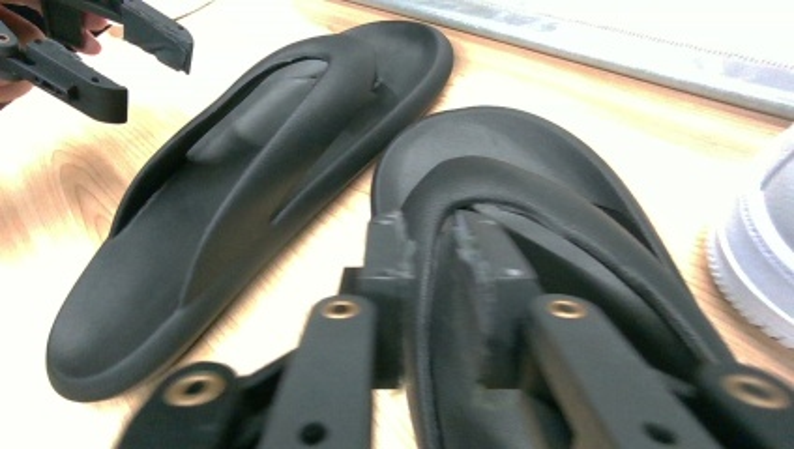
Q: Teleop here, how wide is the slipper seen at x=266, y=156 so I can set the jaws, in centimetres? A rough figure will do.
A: 9 cm wide.
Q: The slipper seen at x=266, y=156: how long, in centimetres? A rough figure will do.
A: I'd guess 28 cm.
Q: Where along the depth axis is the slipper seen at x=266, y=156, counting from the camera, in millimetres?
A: Depth: 187 mm.
